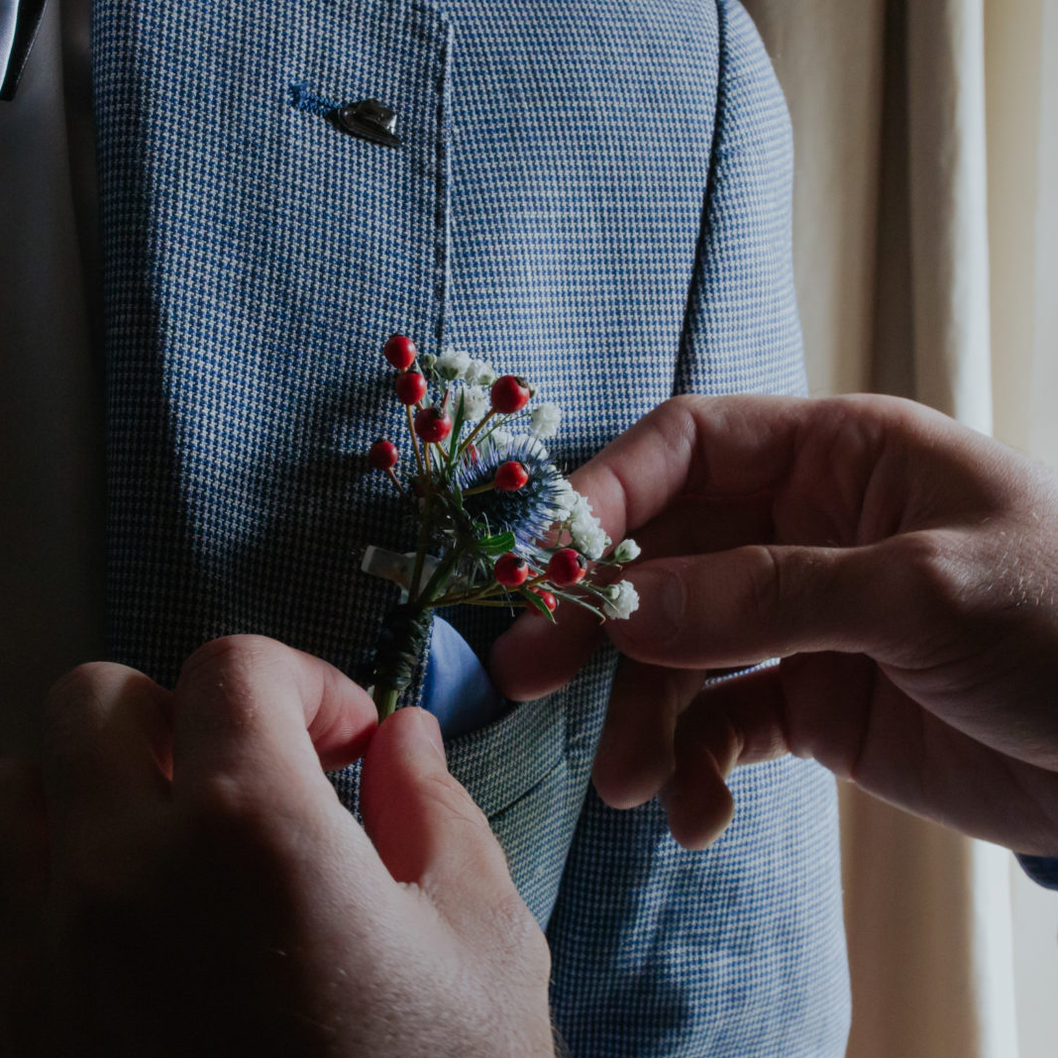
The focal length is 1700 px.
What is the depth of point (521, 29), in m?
0.344
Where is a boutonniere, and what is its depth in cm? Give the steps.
Pixel: (481, 510)
Edge pixels: (453, 352), (497, 603)
Span in pixels = √((497 - 453)² + (603 - 352)²) = 255 px
True span ≈ 4.2 cm
Distance = focal length · true span / span in pixels = 1700 · 4.2 / 255 = 28.0 cm
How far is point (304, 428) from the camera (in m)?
0.302
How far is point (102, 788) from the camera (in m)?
0.238
